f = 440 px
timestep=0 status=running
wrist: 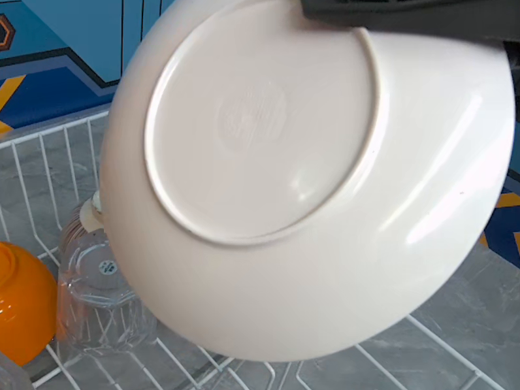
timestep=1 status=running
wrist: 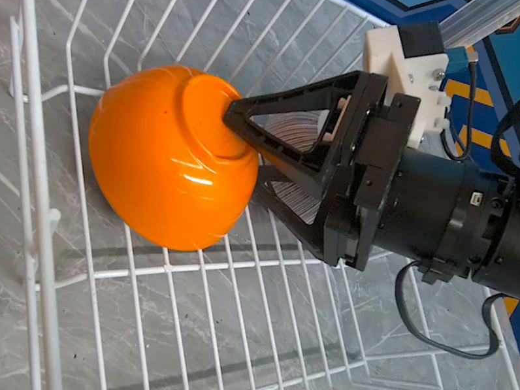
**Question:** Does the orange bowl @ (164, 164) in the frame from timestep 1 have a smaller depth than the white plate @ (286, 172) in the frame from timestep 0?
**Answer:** No.

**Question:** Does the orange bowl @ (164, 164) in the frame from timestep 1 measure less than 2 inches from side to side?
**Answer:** No.

